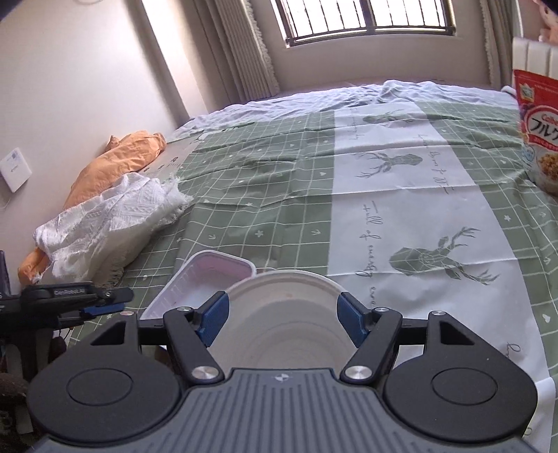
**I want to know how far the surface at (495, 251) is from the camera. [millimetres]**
Its depth is about 291 millimetres.

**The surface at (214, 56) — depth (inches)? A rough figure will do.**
It's 73 inches away.

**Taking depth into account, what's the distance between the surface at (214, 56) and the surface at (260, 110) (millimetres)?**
That's roughly 1301 millimetres.

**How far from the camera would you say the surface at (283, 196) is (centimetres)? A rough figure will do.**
The surface at (283, 196) sits about 54 centimetres away.

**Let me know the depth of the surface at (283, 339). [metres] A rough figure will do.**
It's roughly 0.24 metres from the lens.

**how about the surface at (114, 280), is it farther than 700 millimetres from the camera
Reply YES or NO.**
NO

